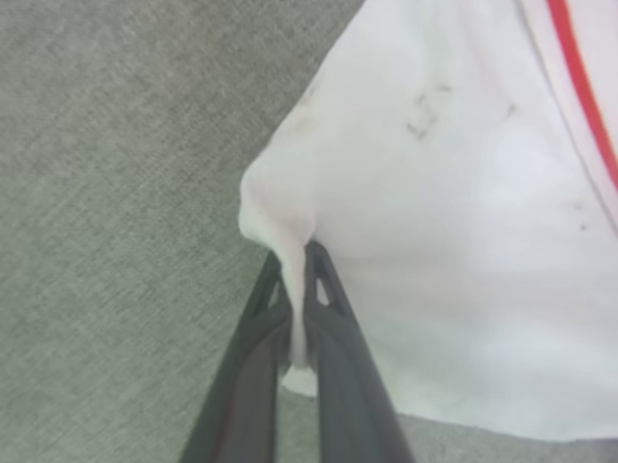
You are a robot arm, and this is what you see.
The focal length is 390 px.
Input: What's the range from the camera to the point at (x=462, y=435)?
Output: It's about 12.1 cm away.
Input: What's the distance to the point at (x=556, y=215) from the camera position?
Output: 9.7 cm, roughly.
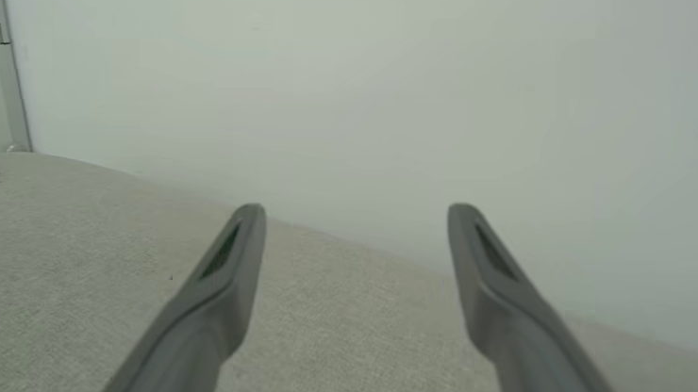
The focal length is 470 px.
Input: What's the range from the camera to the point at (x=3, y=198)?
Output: It's about 42.2 cm away.
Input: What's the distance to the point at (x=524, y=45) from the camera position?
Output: 45.6 cm, roughly.
